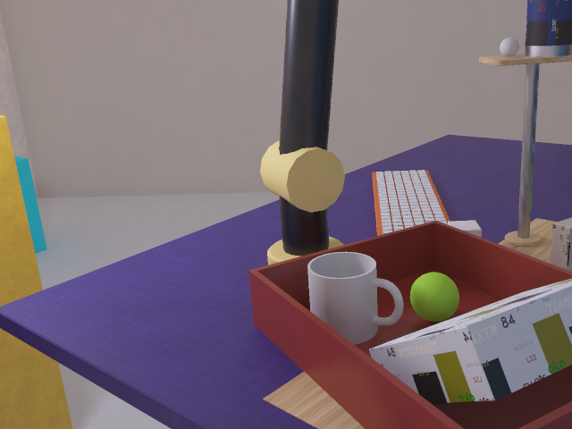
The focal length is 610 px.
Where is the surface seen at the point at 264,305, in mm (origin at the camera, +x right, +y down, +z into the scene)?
(-25, 109, 729)

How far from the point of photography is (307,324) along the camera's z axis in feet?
2.08

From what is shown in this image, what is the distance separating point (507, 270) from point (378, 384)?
0.32m

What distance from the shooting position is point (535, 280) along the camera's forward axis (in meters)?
0.72

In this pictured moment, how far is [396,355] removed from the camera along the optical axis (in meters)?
0.56

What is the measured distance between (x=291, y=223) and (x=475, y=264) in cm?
26.4

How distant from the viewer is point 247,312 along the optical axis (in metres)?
0.81

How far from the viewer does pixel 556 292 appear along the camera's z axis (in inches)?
19.71

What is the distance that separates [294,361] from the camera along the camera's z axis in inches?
26.91

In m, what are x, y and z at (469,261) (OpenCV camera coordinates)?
(0.251, 0.064, 0.821)

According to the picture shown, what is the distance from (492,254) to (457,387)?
0.33m

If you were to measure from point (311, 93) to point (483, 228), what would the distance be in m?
0.42

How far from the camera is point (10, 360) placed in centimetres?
162.6

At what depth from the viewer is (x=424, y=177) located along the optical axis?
4.348ft

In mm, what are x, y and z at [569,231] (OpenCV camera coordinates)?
(376, 23, 789)

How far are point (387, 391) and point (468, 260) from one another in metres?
0.36

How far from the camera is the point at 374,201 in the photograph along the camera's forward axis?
1196 mm
